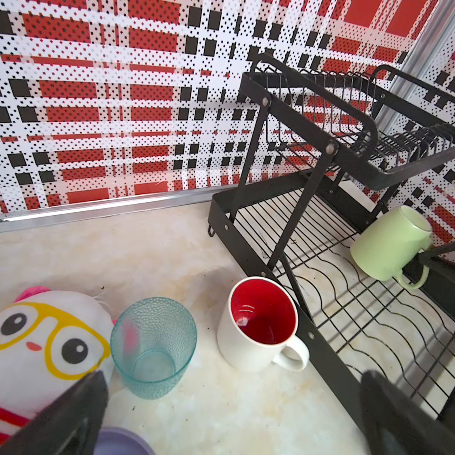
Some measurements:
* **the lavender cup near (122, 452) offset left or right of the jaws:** 3.1 inches left.
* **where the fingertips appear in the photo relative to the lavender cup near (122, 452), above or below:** Above.
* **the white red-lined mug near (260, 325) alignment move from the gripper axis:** 1.6 inches right / 7.3 inches down.
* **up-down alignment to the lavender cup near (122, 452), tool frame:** 5.3 inches down.
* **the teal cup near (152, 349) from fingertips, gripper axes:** 3.8 inches left / 7.0 inches down / 6.7 inches forward.
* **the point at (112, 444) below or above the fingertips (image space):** Below.
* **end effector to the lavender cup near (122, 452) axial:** 1.7 inches.
